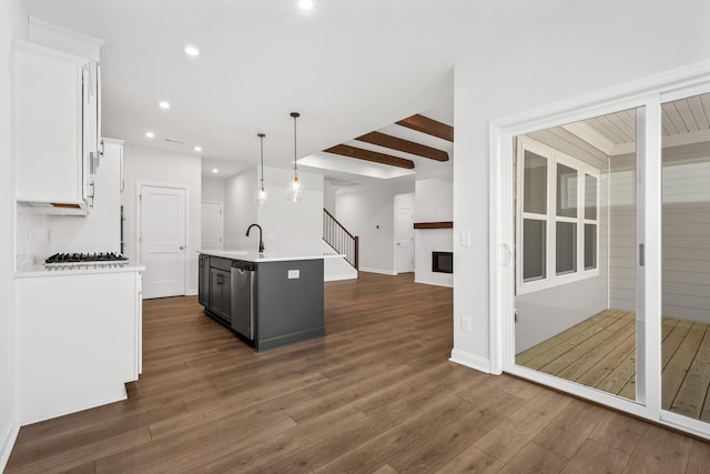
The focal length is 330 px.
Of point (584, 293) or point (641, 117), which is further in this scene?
point (584, 293)

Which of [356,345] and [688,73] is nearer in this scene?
[688,73]

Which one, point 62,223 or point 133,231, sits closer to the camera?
point 62,223

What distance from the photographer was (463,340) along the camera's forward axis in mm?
2916

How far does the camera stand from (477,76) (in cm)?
284

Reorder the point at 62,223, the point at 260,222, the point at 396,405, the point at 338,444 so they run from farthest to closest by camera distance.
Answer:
the point at 260,222
the point at 62,223
the point at 396,405
the point at 338,444

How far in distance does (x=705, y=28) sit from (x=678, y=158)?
704 mm

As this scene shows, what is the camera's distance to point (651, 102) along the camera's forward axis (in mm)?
2020

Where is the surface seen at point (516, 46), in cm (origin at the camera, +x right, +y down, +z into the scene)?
(128, -151, 258)

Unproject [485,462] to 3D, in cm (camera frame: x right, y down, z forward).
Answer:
(66, 114, 165)

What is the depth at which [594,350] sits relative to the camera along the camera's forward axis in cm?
238

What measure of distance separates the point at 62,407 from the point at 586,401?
3464 mm

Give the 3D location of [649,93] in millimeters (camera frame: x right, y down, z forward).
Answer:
(1815, -882, 2012)

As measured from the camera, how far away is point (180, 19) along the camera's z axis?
2.43 metres

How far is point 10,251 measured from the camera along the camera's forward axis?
187 centimetres

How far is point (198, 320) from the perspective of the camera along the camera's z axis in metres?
4.46

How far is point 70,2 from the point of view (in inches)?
88.9

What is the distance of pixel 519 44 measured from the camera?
8.42ft

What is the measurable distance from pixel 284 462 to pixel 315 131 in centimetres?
437

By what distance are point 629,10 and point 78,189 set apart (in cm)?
375

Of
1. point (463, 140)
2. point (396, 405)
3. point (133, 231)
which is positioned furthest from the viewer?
point (133, 231)

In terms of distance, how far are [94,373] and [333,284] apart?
221 inches

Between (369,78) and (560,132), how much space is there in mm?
1831
